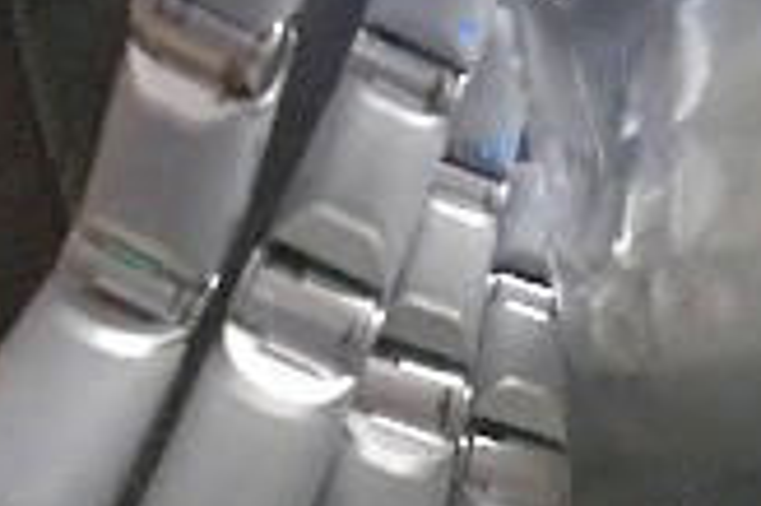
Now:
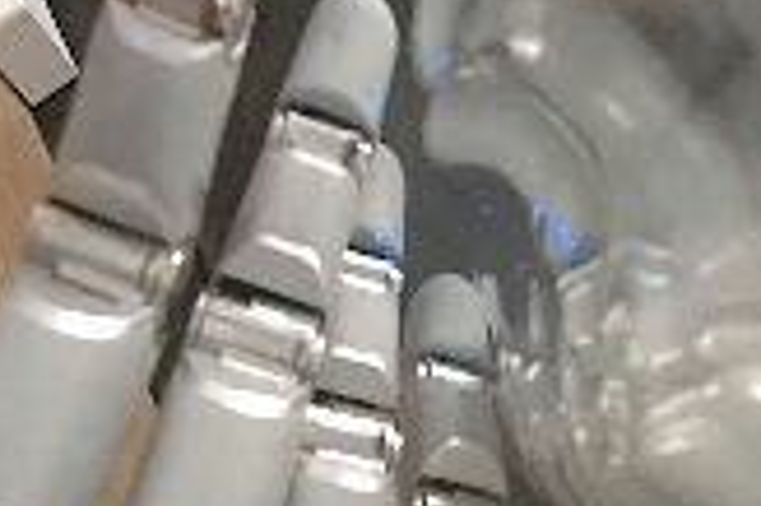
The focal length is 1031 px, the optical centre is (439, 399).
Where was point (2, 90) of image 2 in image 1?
out of view
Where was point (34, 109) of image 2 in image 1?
out of view
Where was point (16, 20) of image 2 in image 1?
out of view
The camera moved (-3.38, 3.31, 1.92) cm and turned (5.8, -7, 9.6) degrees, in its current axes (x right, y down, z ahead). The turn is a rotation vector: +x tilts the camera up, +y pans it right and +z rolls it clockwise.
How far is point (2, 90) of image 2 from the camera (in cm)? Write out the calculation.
Match in image 1: out of view, so can't triangulate
Estimated depth ≈ 73.1 cm
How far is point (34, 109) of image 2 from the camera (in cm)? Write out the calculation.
Match in image 1: out of view, so can't triangulate
Estimated depth ≈ 75.6 cm
